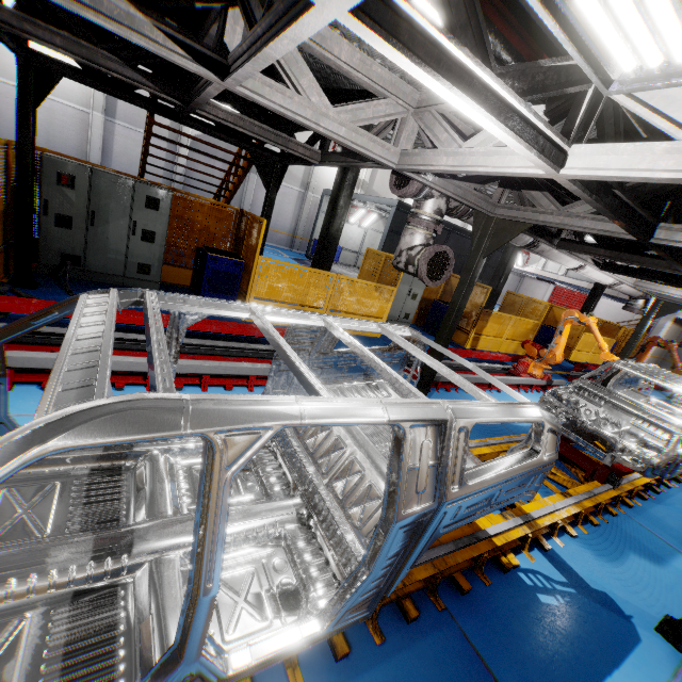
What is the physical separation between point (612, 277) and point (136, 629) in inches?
405

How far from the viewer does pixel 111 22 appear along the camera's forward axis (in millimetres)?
2486

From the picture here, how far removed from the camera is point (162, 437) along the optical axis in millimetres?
1119

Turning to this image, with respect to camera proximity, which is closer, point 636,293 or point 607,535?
point 607,535

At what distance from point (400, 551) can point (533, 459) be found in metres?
1.14

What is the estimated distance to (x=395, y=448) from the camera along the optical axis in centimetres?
172

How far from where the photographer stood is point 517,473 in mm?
2219

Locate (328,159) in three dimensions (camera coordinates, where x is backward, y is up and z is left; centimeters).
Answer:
(-540, 288, 19)

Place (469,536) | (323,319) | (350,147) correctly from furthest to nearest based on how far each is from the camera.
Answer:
(350,147) → (469,536) → (323,319)

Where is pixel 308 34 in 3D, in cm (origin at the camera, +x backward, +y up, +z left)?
(-172, 154, 16)

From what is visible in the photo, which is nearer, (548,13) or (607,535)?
(548,13)

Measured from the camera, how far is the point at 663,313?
31.2 ft

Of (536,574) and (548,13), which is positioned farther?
(536,574)

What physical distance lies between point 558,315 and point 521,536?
1666 cm

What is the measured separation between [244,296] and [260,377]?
10.4 ft

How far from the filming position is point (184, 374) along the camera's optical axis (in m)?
4.54

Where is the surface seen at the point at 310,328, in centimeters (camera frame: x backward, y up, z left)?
(-294, 11, 26)

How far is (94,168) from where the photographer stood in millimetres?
6422

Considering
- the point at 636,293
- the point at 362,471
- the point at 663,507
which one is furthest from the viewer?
the point at 636,293

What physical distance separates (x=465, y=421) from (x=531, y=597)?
2.50m

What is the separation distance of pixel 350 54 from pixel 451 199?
2.25 meters

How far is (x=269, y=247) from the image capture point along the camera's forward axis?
2208 centimetres

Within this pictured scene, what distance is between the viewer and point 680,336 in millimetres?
21984
